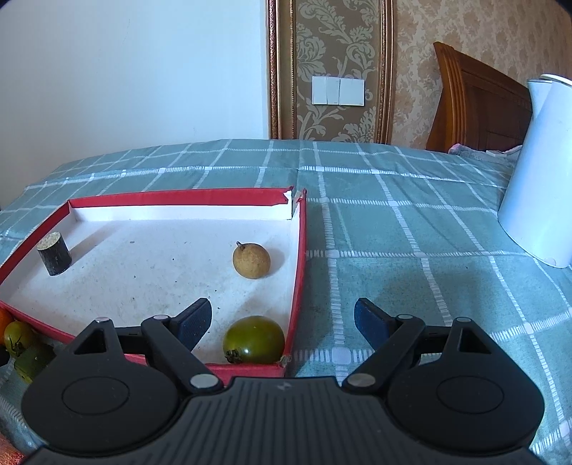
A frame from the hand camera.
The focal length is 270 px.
Pixel (162, 42) sits 582 mm from the camera.
In this image, the depth of pixel (131, 201) is roughly 282 mm.
Pixel (398, 317) sits 93 mm from the camera.
For pixel (328, 116) versus pixel (100, 180), closer to the camera is pixel (100, 180).
Pixel (177, 142) sits 777 mm from the camera.
As far as I can tell, pixel (310, 28) is 582 mm from the camera.
